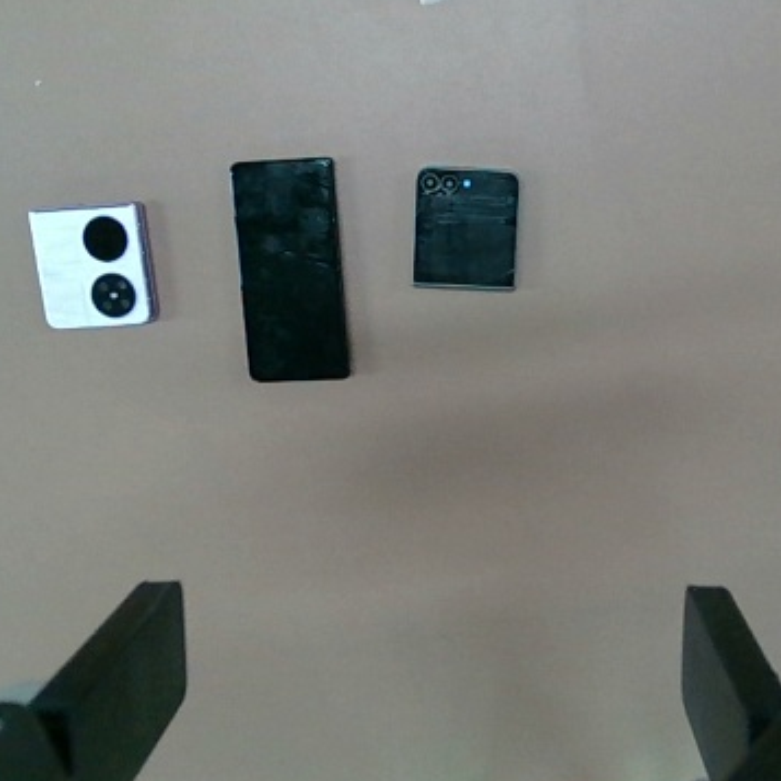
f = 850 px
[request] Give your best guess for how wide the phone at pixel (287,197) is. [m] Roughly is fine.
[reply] 0.07 metres
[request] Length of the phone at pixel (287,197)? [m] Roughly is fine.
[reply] 0.15 metres
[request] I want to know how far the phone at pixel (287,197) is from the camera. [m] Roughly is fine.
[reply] 0.59 metres
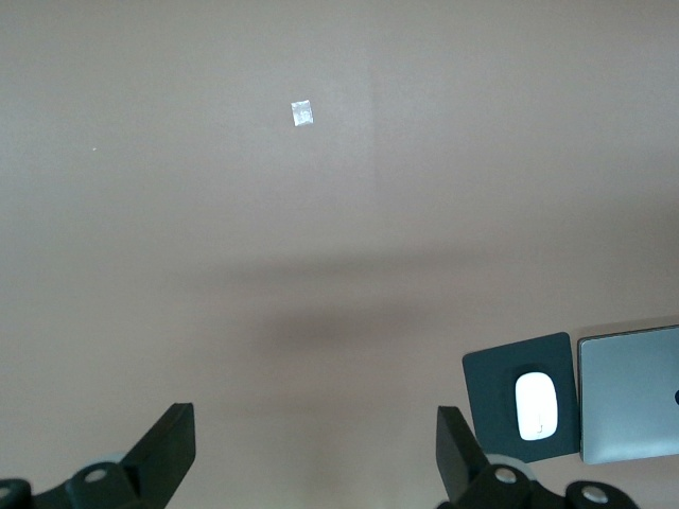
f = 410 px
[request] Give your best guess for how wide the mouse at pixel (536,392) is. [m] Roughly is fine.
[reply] 0.06 metres
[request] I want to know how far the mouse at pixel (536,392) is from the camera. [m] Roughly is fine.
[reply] 0.61 metres
